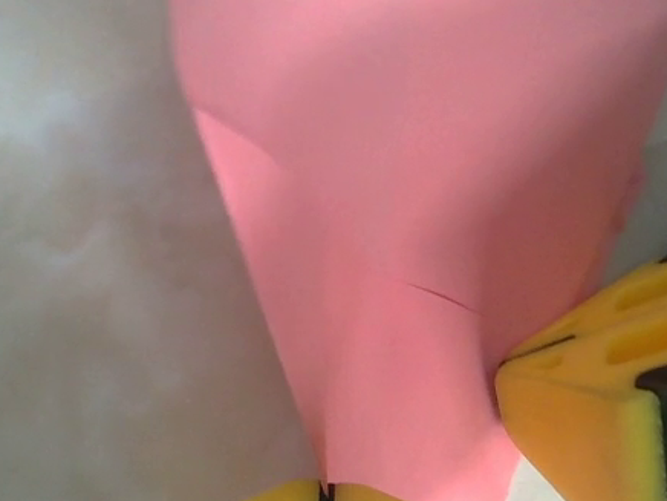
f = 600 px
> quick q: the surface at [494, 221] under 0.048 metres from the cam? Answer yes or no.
No.
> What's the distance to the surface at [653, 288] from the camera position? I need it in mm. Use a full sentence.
The camera sees the surface at [653, 288] at a depth of 108 millimetres.
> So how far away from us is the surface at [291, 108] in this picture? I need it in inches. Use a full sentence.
The camera sees the surface at [291, 108] at a depth of 4 inches.
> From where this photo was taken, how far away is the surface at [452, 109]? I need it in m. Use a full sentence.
The estimated depth of the surface at [452, 109] from the camera is 0.11 metres.
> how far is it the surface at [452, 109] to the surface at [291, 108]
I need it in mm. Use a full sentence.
The straight-line distance between the surface at [452, 109] and the surface at [291, 108] is 30 millimetres.
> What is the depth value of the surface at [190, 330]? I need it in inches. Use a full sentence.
Looking through the camera, the surface at [190, 330] is about 4 inches away.
